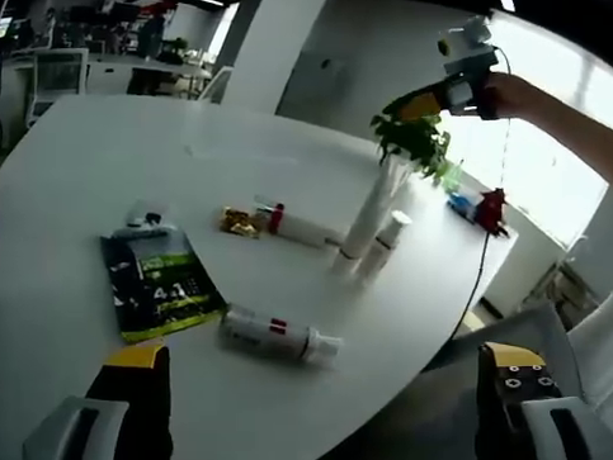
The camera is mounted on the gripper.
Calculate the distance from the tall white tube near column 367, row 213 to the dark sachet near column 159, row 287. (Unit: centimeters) 26.6 cm
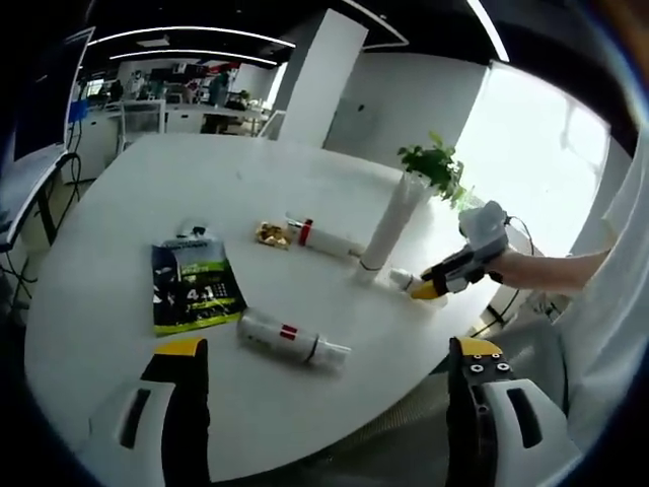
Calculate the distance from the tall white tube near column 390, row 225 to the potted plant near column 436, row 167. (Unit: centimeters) 83.6 cm
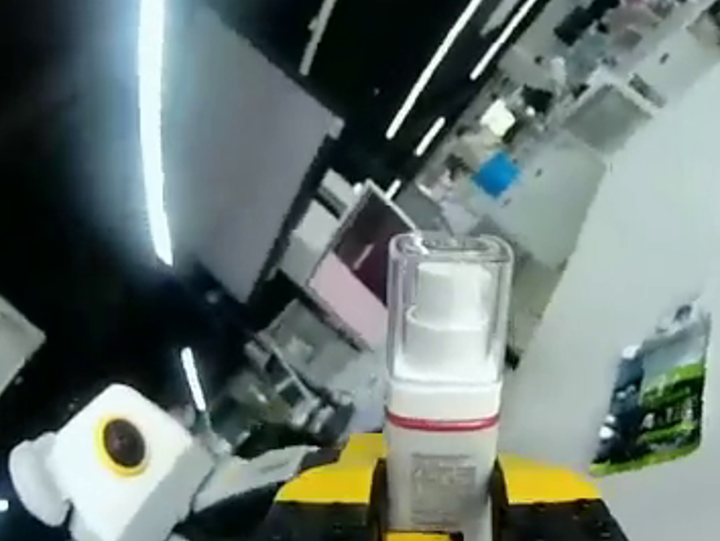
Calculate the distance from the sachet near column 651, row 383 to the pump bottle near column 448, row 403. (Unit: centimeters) 34.6 cm
